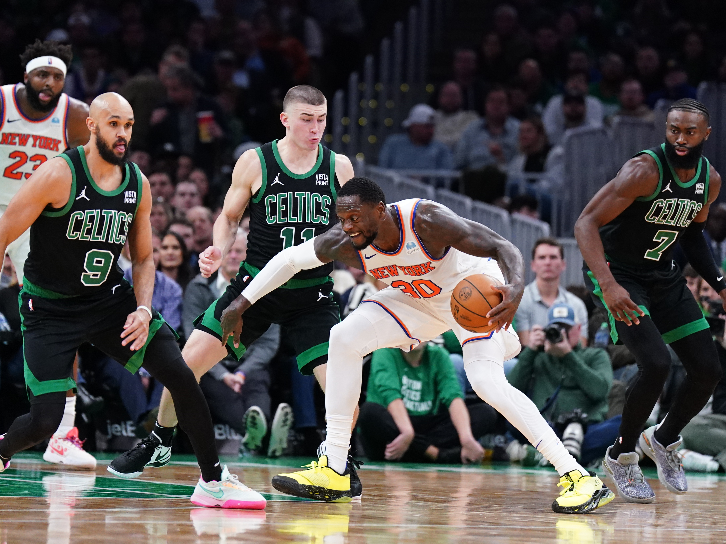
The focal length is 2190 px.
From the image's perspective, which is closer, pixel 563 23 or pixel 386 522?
pixel 386 522

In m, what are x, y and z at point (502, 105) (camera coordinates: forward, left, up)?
(26.16, -1.66, 1.99)

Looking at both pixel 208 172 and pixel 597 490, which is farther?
pixel 208 172

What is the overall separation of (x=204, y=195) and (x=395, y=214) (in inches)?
485

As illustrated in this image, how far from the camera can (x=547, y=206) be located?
75.9 feet

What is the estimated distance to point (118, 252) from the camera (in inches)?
416

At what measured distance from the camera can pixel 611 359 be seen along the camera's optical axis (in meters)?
19.0

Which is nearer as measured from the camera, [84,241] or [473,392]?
[84,241]

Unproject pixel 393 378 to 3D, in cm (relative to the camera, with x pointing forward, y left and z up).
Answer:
(1747, -24, -85)

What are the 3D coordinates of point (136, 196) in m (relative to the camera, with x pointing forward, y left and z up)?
(10.44, 1.08, 0.36)

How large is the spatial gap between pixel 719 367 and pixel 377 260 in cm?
263

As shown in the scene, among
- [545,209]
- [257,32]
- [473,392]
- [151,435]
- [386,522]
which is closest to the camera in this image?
[386,522]

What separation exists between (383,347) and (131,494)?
1493 mm

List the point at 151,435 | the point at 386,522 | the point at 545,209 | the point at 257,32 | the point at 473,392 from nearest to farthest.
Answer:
the point at 386,522, the point at 151,435, the point at 473,392, the point at 545,209, the point at 257,32

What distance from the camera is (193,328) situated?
1654 centimetres

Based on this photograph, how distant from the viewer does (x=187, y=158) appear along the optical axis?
926 inches

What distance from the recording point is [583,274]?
518 inches

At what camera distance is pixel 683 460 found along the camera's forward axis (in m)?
17.3

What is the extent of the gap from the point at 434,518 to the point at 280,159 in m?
3.18

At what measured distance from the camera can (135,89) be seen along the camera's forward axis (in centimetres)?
2485

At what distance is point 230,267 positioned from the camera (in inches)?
701

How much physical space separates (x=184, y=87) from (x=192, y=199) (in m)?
3.02

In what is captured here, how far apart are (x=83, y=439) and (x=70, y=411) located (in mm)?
1362
